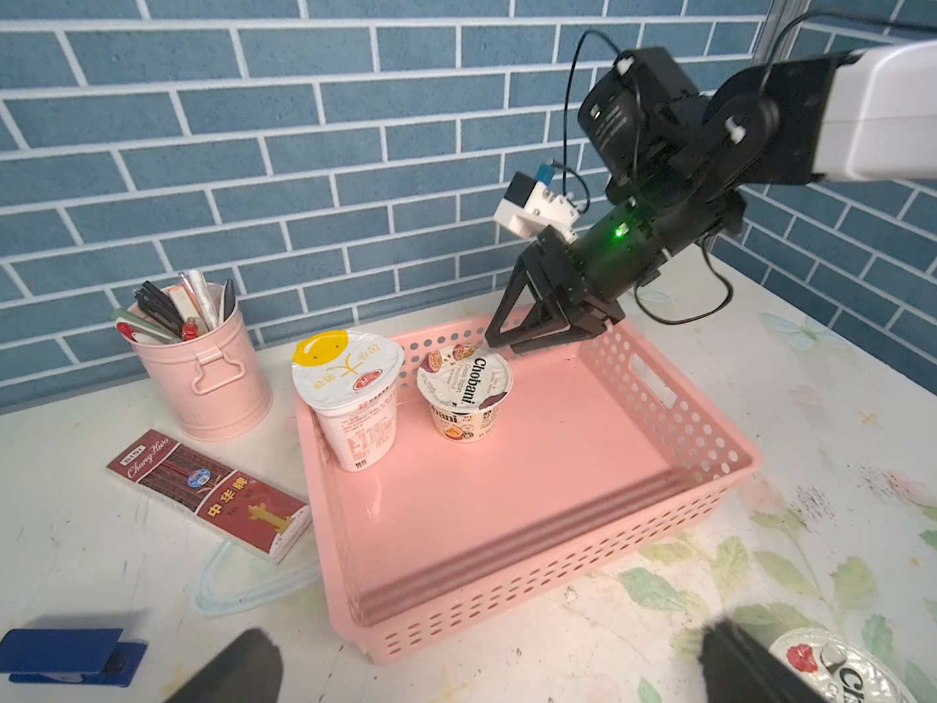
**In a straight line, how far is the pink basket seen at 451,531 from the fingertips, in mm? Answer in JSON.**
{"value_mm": 300}

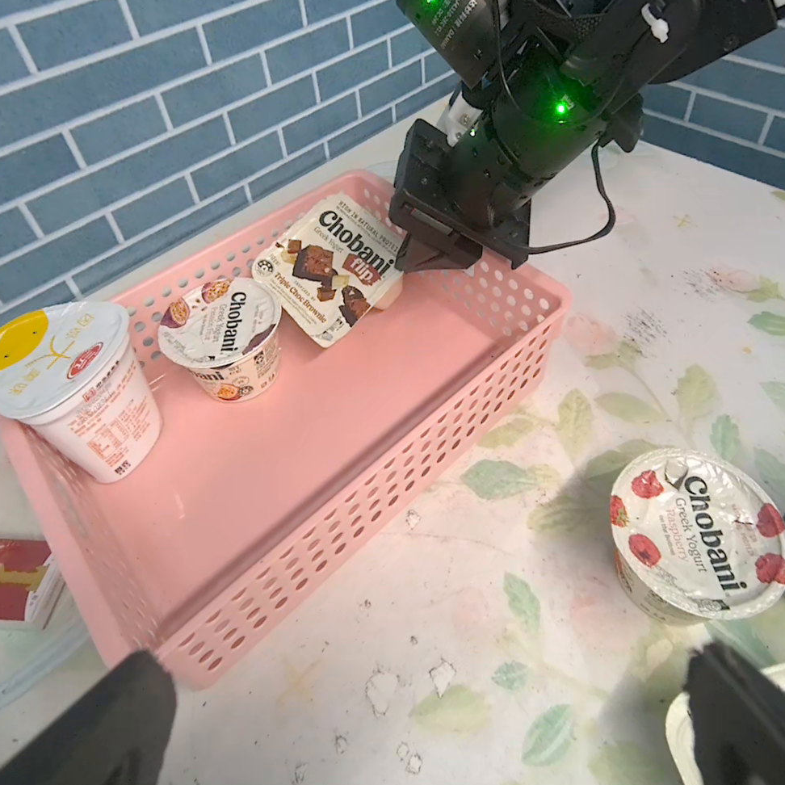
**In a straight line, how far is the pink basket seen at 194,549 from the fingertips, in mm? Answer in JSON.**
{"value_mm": 319}

